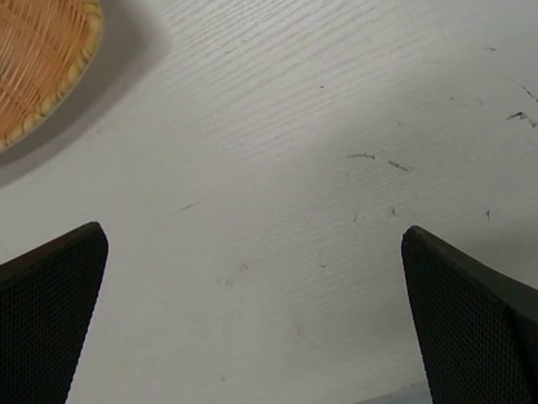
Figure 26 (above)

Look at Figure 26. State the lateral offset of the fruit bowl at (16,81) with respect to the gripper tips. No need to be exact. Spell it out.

Left by sixteen centimetres

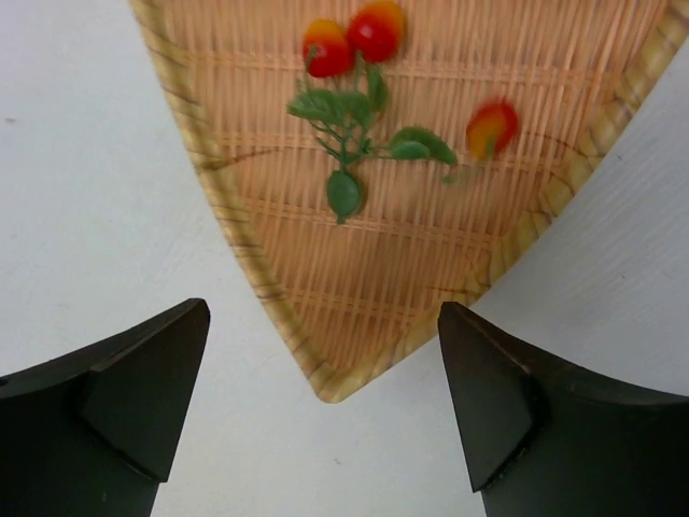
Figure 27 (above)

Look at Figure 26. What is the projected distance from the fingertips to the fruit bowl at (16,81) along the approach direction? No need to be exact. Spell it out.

Seventeen centimetres

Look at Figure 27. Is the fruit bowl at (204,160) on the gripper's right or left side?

Left

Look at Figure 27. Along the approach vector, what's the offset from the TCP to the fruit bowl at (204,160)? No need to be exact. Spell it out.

Ten centimetres

